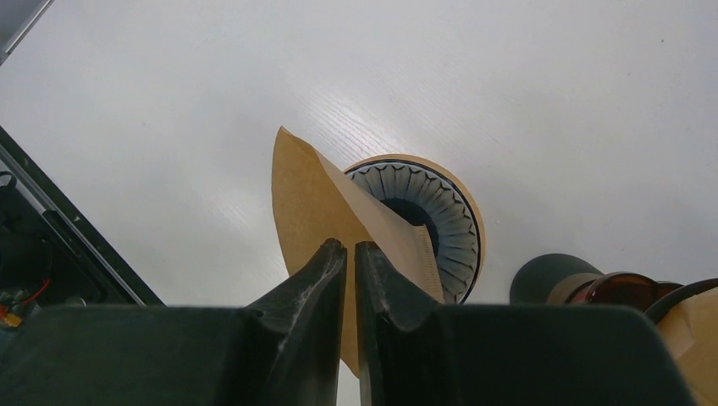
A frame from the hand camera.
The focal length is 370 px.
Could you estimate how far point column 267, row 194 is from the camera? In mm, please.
Maybe 410 millimetres.

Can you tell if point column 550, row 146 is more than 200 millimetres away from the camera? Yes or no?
Yes.

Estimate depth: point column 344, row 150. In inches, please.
Depth: 16 inches.

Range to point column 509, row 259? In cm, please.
Approximately 37 centimetres.

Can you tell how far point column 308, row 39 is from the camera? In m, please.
Depth: 0.41 metres.

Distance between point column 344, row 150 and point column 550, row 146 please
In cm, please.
It comes to 21 centimetres.

